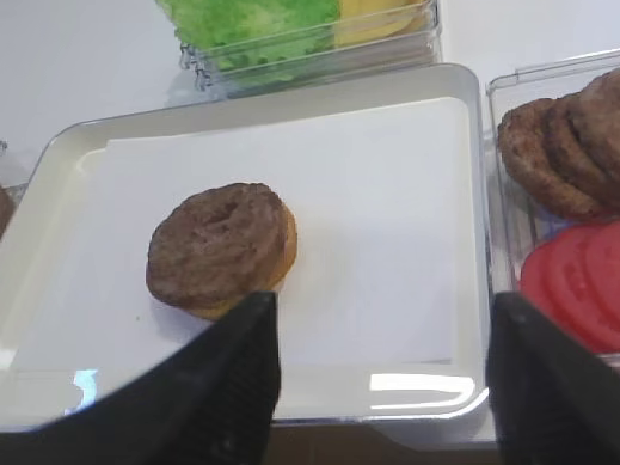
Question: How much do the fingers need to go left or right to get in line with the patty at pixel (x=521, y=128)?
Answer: right by 8.1 cm

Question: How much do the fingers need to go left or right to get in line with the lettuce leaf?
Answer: left by 13.2 cm

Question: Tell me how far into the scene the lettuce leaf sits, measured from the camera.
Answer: 47.0 cm

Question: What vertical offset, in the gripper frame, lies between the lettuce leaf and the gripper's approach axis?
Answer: up by 5.0 cm

